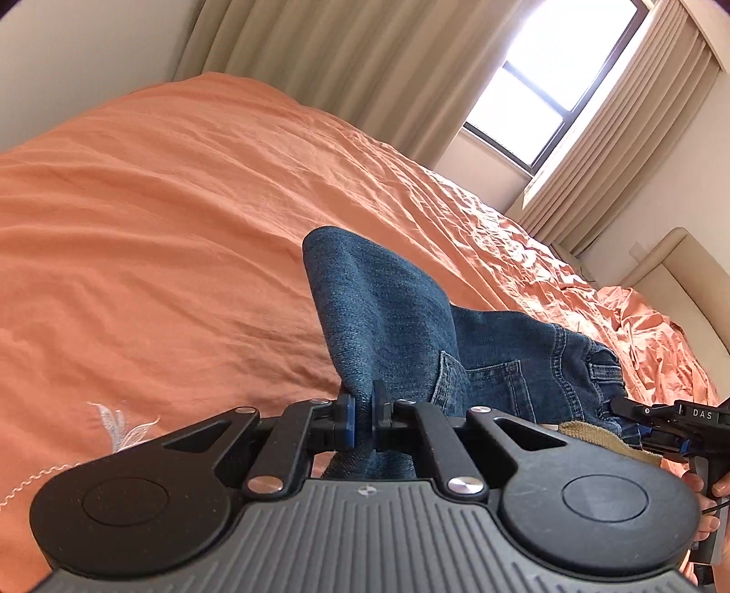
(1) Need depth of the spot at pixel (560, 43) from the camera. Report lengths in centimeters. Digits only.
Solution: 130.5
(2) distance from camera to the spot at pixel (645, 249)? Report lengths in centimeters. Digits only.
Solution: 154.8
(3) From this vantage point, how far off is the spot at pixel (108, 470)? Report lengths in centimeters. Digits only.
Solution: 5.1
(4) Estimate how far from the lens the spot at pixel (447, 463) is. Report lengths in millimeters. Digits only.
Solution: 67
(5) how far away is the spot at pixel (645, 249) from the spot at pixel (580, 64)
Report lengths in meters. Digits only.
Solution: 1.211
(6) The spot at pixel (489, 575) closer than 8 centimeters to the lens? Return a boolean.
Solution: true
